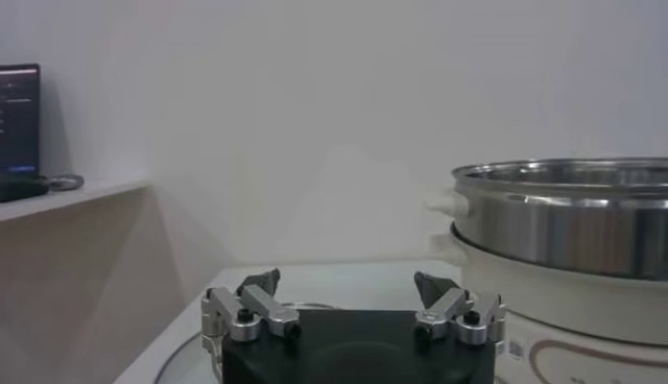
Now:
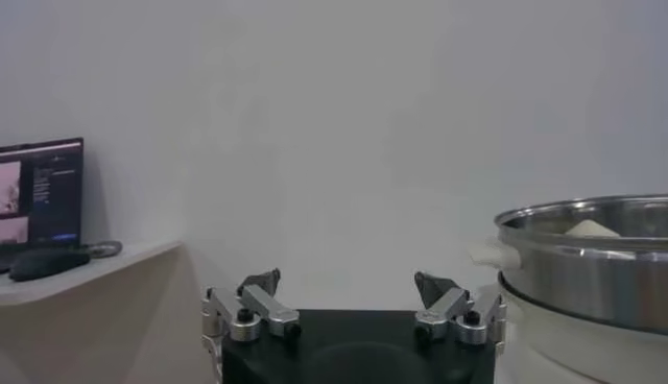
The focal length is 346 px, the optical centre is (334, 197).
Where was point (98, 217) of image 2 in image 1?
[59, 151]
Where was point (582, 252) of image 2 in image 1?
[527, 199]
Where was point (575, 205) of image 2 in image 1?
[529, 165]
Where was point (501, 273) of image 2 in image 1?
[453, 224]
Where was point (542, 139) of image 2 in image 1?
[515, 101]
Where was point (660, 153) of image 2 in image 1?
[622, 124]
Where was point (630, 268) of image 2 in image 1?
[566, 214]
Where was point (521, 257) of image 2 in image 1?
[470, 204]
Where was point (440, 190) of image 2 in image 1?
[412, 146]
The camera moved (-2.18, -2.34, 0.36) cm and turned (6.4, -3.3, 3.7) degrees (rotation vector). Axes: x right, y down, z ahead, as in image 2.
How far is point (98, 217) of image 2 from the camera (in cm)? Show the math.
In image 1: (59, 151)
Lens distortion: small
With the camera's turn undone = (59, 151) rotated by (-6.4, 3.3, -3.7) degrees = (90, 207)
Parallax in y = 207 − 217 = -10 px
Pixels from centre = 207 − 197 = 10 px
Depth = (focal length × move down − pixels from centre × move ahead) ÷ parallax = (346 × (-2.34) − 10 × 0.36) ÷ (-10) = (-809.64 − 3.6) ÷ (-10) = -813.24 ÷ (-10) = 81.3 cm
